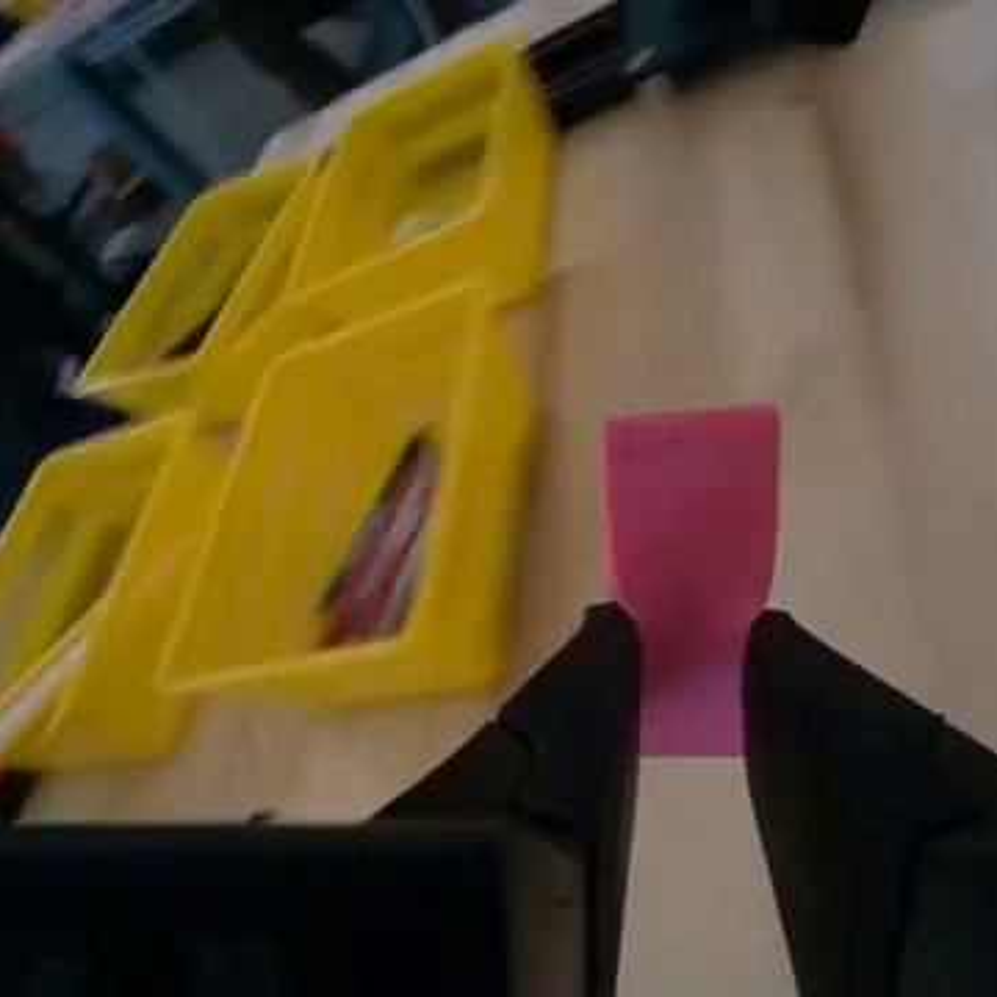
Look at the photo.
Let's figure out how wide the pink eraser located at (693,458) is. I need it in m.
0.019 m, roughly.
What's the camera's distance to the pink eraser located at (693,458)? I need it in m.
Somewhere near 0.100 m.
